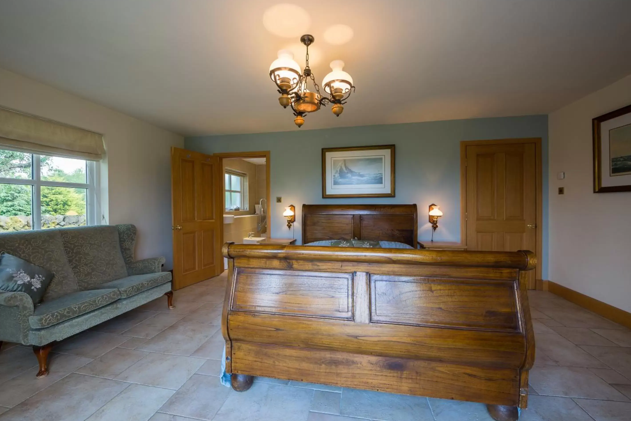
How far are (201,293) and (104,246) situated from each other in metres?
1.31

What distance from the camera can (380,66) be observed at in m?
2.30

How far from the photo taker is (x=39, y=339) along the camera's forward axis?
6.13ft

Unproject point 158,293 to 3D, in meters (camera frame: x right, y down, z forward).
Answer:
(-1.70, 0.90, 2.88)

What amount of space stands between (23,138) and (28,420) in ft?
7.73

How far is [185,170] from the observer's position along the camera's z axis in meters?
3.90

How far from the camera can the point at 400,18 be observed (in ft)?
5.61

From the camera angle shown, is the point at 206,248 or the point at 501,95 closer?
the point at 501,95

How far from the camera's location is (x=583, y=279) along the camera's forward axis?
10.4 ft

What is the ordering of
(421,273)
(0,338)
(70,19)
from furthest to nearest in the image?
(0,338) > (70,19) > (421,273)

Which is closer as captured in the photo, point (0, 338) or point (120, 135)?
point (0, 338)

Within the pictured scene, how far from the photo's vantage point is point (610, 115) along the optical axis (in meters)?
2.74

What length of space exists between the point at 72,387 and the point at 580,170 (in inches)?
204

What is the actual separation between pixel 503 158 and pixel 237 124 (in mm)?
3817

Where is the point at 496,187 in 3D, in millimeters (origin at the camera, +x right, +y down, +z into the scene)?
(2537, -321, 3794)

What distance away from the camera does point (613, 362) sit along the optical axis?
205 centimetres

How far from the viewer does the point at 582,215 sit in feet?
10.4

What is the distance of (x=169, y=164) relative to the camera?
4292 mm

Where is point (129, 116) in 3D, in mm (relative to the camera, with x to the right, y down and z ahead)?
(-2500, -1261, 3550)

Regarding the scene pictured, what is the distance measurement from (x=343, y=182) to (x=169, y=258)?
3002 millimetres

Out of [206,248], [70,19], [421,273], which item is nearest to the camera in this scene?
[421,273]

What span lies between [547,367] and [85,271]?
4048mm

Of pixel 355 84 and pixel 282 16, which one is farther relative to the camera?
pixel 355 84
